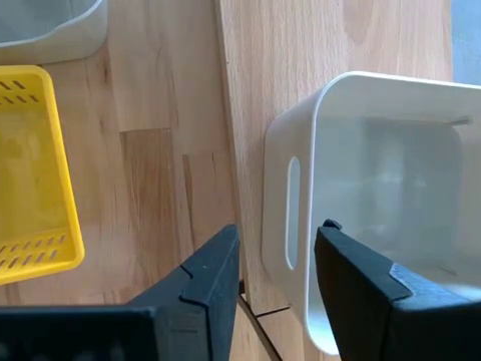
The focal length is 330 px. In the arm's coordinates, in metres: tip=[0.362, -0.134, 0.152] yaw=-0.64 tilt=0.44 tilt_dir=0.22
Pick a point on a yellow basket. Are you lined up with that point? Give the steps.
Yellow basket: at (3, 239)
Spot straight below the gripper: (201, 199)
Error right in the image ≈ -0.136 m
Error up in the image ≈ -0.024 m
Image right, in the arm's axes = (cos(yaw), sin(yaw)) = (cos(-0.64), sin(-0.64)) = (0.802, -0.597)
Image up, in the arm's axes = (-sin(yaw), cos(yaw)) = (0.597, 0.802)
Move = error right * image right + error up * image up = -0.136 * (0.802, -0.597) + (-0.024) * (0.597, 0.802) = (-0.123, 0.062) m
Goal = tip + move = (0.362, -0.134) + (-0.123, 0.062) = (0.239, -0.072) m
Distance to move = sqrt((-0.123)^2 + 0.062^2) = 0.138 m
Lined up (within 0.02 m)? 0.138 >= 0.02, so no
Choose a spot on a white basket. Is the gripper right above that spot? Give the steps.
White basket: at (413, 158)
Spot straight below the gripper: (201, 199)
Error right in the image ≈ 0.176 m
Error up in the image ≈ 0.035 m
Image right, in the arm's axes = (cos(yaw), sin(yaw)) = (cos(-0.64), sin(-0.64)) = (0.802, -0.597)
Image up, in the arm's axes = (-sin(yaw), cos(yaw)) = (0.597, 0.802)
Move = error right * image right + error up * image up = 0.176 * (0.802, -0.597) + 0.035 * (0.597, 0.802) = (0.162, -0.077) m
Goal = tip + move = (0.362, -0.134) + (0.162, -0.077) = (0.524, -0.211) m
Distance to move = sqrt(0.162^2 + (-0.077)^2) = 0.179 m
Lined up (within 0.02 m)? 0.179 >= 0.02, so no
